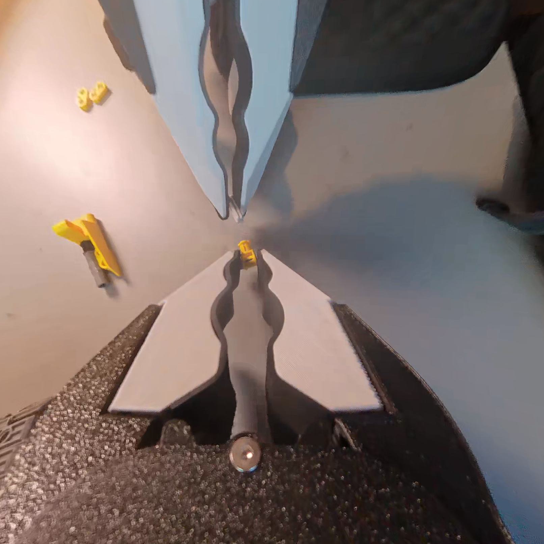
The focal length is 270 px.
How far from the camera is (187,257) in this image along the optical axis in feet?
0.54

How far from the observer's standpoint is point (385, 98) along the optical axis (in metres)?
0.18

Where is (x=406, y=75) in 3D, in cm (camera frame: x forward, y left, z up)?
(17.5, -8.0, 11.7)

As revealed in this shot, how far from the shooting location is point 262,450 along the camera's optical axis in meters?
0.05

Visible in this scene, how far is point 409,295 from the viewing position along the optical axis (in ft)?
0.51

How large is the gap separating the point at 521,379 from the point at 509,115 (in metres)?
0.15

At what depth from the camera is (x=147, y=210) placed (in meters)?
0.17

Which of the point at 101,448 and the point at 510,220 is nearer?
the point at 101,448

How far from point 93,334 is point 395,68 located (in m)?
0.24

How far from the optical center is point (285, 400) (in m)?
0.07

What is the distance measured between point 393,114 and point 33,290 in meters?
0.26

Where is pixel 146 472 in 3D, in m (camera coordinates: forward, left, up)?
(0.046, 0.023, -0.036)

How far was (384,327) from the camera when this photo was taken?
0.15 metres

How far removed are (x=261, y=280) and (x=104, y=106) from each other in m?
0.18

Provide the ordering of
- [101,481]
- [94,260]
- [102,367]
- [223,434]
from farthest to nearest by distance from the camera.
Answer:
[94,260] > [223,434] > [102,367] > [101,481]

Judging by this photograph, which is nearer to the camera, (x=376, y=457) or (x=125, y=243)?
(x=376, y=457)

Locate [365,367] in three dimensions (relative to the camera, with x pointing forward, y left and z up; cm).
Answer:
(7.5, -2.5, -2.6)

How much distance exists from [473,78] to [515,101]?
28mm

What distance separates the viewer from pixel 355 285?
0.16 meters

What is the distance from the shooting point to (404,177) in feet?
0.56

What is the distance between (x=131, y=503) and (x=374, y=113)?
0.21 m

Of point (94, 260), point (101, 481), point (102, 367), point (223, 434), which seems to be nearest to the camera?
point (101, 481)
